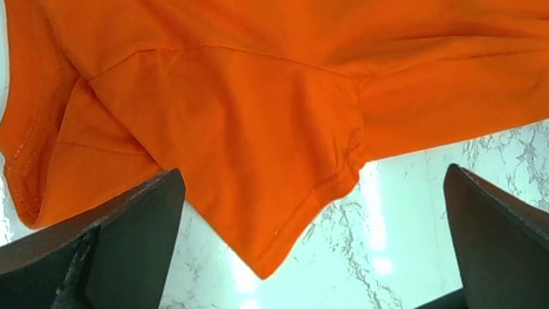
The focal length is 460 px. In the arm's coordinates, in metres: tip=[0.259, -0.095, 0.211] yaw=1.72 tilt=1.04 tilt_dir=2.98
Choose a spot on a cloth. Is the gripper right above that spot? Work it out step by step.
Cloth: at (259, 60)
Going straight down, the gripper lands at: (182, 165)
Gap right in the image ≈ 0.049 m
Gap up in the image ≈ 0.076 m
Image right, in the arm's axes = (cos(yaw), sin(yaw)) = (cos(1.72), sin(1.72)) = (-0.149, 0.989)
Image up, in the arm's axes = (-sin(yaw), cos(yaw)) = (-0.989, -0.149)
Move = gap right × image right + gap up × image up = 0.049 × (-0.149, 0.989) + 0.076 × (-0.989, -0.149) = (-0.082, 0.037) m
New position = tip + move = (0.259, -0.095) + (-0.082, 0.037) = (0.177, -0.058) m
Length of the move = √((-0.082)² + 0.037²) = 0.090 m
Lined up (within 0.02 m)? 0.090 ≥ 0.02, so no
